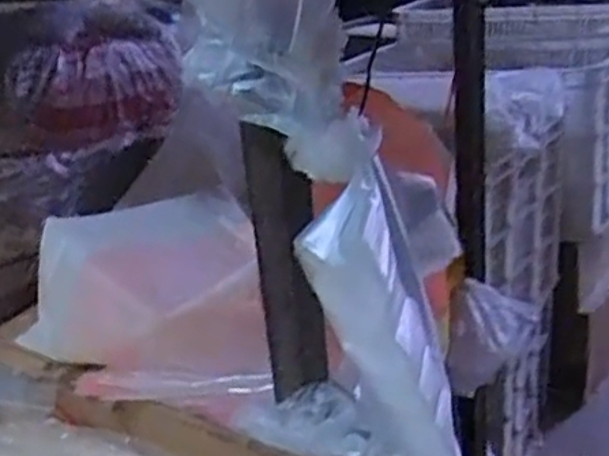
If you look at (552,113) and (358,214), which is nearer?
(358,214)

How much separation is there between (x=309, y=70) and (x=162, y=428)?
37.2 centimetres

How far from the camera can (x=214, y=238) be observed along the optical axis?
881 mm

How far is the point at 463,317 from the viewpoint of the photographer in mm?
870

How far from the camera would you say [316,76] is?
54.4cm

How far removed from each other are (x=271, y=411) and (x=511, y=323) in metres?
0.340

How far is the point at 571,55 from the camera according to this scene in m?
1.692

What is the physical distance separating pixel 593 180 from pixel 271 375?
966mm

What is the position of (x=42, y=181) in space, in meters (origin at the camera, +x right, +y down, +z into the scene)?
(-0.328, -0.058, 1.004)

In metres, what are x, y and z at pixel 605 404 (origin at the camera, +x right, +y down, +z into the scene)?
(0.608, 0.359, 1.668)

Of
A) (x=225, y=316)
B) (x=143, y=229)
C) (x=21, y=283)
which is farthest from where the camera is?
(x=21, y=283)

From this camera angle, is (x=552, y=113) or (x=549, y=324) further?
(x=549, y=324)

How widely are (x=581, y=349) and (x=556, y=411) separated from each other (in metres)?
0.145

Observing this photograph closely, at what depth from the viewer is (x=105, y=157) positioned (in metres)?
1.120

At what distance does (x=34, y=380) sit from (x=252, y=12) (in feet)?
1.763

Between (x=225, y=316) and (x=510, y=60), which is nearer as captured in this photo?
(x=225, y=316)

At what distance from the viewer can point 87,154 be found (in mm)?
1096

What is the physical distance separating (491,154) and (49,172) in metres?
0.592

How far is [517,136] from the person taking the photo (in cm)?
117.9

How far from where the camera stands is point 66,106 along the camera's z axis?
1.029m

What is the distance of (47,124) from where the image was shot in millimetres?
1056

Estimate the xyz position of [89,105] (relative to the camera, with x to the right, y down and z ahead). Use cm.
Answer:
(-27.5, -15.7, 102.9)

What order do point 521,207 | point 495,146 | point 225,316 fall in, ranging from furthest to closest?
point 521,207, point 495,146, point 225,316
